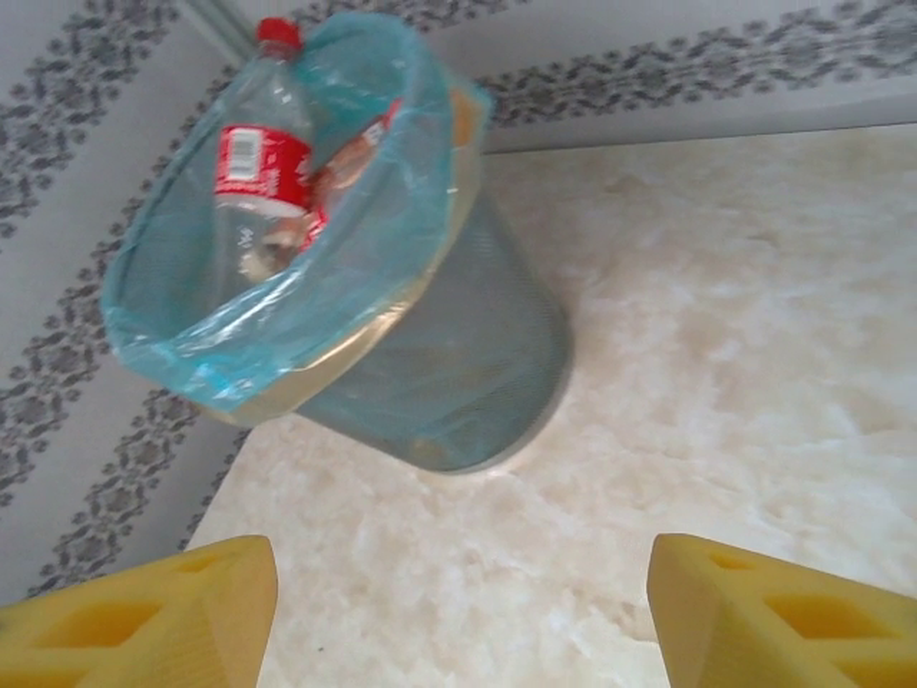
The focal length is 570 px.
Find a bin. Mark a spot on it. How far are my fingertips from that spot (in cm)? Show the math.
Where the fingertips would meet: at (462, 563), depth ≈ 9.3 cm
Bin: at (444, 380), depth ≈ 39.8 cm
Forward = object depth - fingertip depth = 39.8 - 9.3 = 30.5 cm
Right of the fingertips ≈ -1.0 cm
Down from the fingertips ≈ -1.4 cm
Distance = √(forward² + right² + down²) = √(30.5² + (-1.0)² + (-1.4)²) = 30.5 cm
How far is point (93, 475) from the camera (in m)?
0.634
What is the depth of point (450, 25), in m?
0.556
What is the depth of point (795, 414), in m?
0.383
